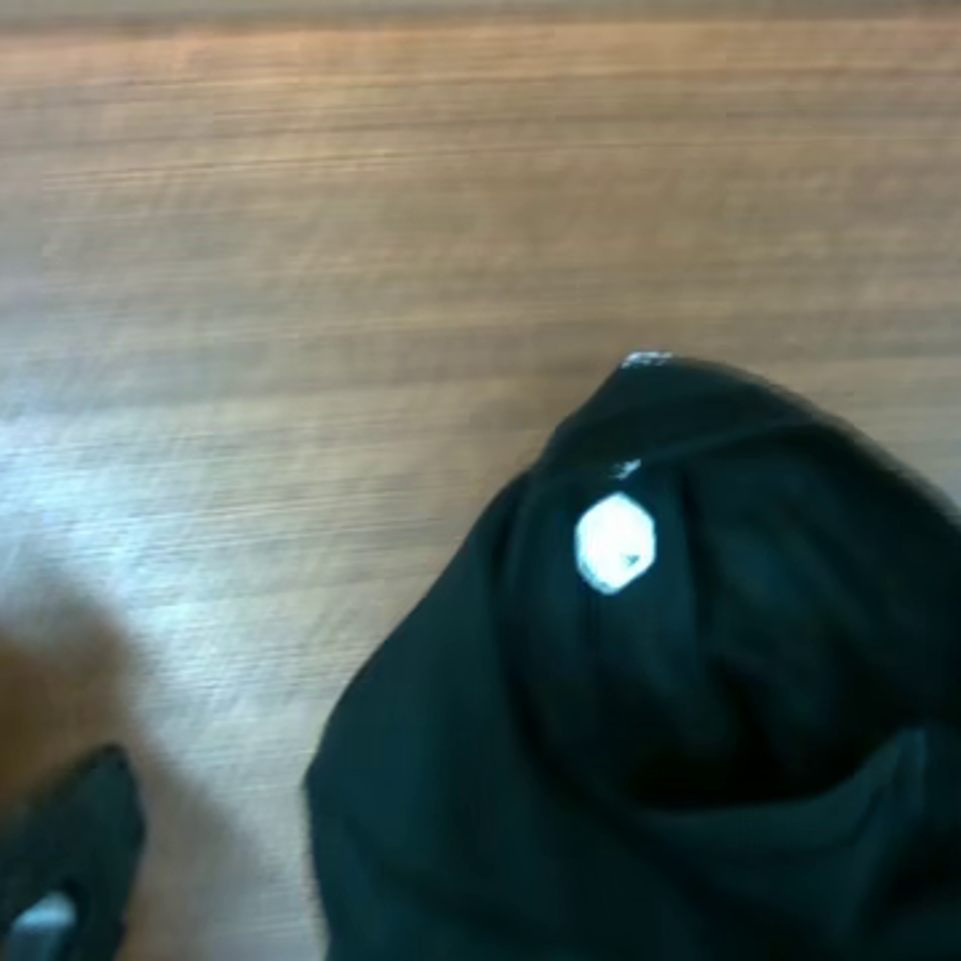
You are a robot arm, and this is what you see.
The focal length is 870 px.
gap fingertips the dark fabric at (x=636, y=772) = 11.0 cm
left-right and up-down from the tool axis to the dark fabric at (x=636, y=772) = right 1.9 cm, then down 7.5 cm
